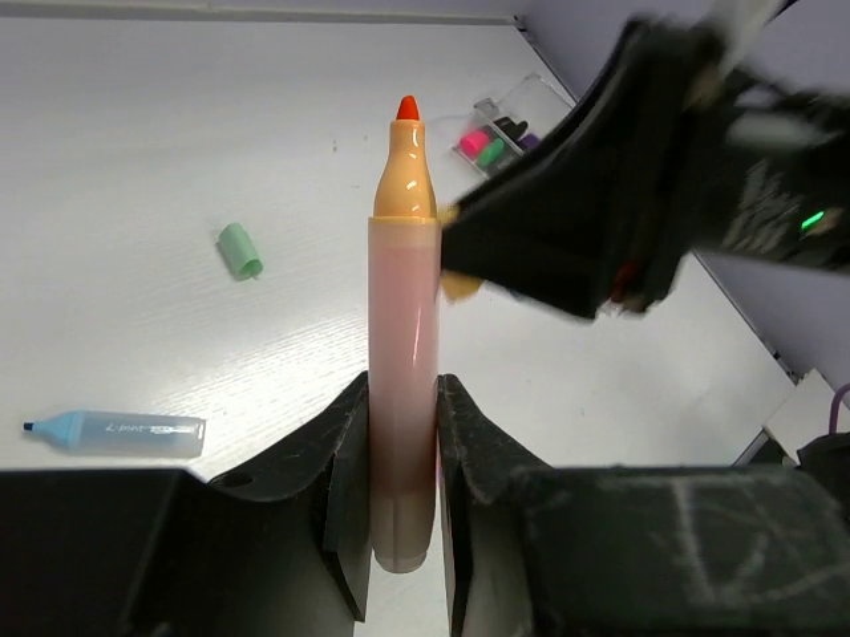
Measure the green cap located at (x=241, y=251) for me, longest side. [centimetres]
I make the green cap located at (x=241, y=251) about 4.6 centimetres.

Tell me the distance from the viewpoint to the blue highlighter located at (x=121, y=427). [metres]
The blue highlighter located at (x=121, y=427) sits about 0.327 metres away.

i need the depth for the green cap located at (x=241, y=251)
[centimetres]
The green cap located at (x=241, y=251) sits about 41.7 centimetres away.

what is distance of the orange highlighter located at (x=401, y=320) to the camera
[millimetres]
Somewhere near 104 millimetres.

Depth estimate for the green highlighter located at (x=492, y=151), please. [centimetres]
Depth: 61.5 centimetres.

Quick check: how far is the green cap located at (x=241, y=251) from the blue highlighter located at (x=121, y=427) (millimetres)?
160 millimetres or so.

